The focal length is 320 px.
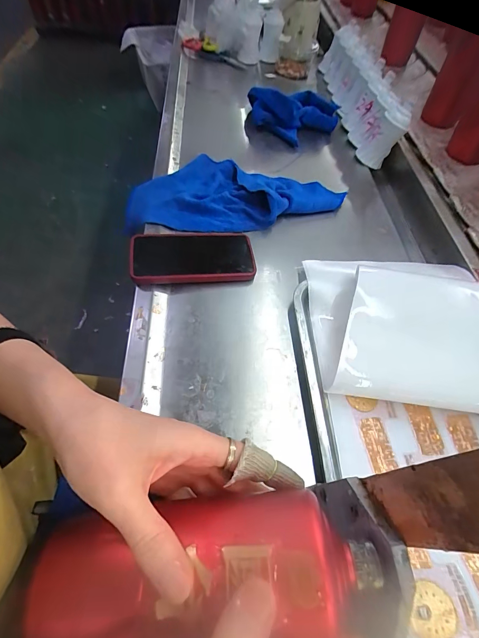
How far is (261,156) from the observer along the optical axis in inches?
28.87

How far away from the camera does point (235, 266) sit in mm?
437

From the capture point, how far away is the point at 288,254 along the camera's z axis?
1.593 feet

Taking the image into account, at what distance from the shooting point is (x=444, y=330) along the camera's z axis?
374 mm

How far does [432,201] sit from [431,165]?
4.29 inches

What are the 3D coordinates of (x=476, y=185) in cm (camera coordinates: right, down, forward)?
(44.9, -25.4, 60.1)

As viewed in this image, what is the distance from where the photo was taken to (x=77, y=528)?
8.11 inches

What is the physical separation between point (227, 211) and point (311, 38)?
0.810 meters

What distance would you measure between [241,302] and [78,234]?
122.5 centimetres

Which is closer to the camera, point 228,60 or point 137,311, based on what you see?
point 137,311

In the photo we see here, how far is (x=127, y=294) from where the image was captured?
1238mm

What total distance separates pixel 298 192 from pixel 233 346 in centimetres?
32.4

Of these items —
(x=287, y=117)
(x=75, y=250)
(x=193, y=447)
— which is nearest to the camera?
(x=193, y=447)

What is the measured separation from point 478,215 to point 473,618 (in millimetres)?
560

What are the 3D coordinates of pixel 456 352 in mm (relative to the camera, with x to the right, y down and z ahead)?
(250, 39, 366)

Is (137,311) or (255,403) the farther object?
(137,311)

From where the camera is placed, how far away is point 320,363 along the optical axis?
39.3 centimetres

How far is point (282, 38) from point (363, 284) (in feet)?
3.052

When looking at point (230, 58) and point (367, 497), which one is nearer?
point (367, 497)

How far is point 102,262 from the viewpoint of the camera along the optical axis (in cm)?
124.7

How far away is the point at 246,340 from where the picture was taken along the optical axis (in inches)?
15.49

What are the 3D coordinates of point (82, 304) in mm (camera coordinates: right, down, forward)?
(-626, -58, 1266)

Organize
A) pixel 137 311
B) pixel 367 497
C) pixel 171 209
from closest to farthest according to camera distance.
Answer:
pixel 367 497 < pixel 137 311 < pixel 171 209
